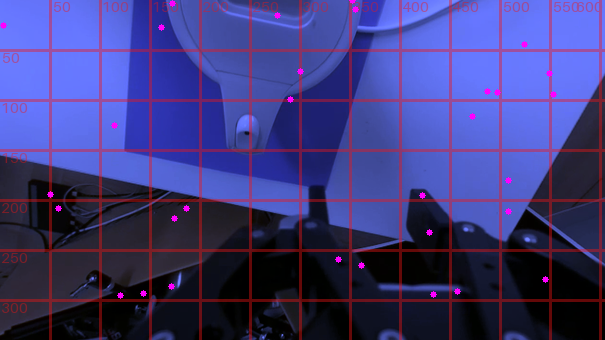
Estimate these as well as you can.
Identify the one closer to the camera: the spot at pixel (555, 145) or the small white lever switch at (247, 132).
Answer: the small white lever switch at (247, 132)
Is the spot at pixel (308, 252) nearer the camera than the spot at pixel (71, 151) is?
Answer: yes
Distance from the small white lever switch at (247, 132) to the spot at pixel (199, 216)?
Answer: about 0.742m
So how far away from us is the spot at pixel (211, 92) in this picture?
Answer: about 0.413m
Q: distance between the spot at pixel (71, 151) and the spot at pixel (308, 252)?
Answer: about 0.431m
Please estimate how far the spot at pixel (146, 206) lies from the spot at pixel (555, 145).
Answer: about 1.195m
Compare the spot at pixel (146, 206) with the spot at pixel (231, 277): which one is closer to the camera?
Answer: the spot at pixel (231, 277)
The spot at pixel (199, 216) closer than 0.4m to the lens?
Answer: no
